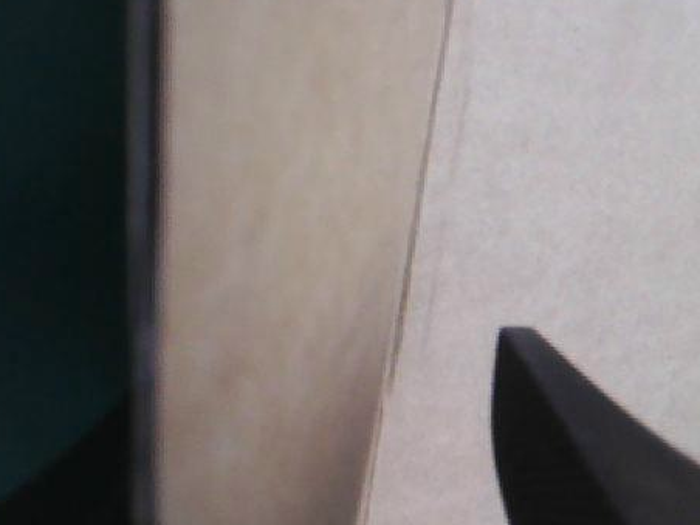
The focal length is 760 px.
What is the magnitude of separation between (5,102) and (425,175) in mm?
74

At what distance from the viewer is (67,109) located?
0.114 m

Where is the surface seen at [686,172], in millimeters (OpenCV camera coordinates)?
(75, -20, 171)

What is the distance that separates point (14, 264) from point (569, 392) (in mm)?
85

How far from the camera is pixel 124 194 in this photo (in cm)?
11.8

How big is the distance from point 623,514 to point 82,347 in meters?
0.091

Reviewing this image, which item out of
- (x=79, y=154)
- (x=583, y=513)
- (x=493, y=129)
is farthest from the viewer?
(x=493, y=129)

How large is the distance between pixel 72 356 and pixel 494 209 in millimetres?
85

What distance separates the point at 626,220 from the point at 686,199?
0.054 ft

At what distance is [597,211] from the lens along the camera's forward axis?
0.167 meters

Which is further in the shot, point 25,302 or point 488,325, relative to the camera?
point 488,325

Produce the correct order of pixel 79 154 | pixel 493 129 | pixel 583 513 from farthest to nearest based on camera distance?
pixel 493 129 → pixel 79 154 → pixel 583 513

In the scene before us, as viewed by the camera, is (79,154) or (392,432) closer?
(79,154)

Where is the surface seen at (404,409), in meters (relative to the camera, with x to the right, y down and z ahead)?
(0.012, 0.032, 0.172)

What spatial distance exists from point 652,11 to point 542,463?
0.319ft

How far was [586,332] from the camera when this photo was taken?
183 millimetres

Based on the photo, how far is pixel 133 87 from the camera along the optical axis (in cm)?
11.5

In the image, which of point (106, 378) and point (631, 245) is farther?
point (631, 245)

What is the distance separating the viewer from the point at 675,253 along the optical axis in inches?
7.15

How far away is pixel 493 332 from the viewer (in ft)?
0.563

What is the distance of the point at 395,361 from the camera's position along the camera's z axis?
165 mm

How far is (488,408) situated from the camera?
182mm

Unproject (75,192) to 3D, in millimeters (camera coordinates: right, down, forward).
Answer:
(-43, -11, 120)
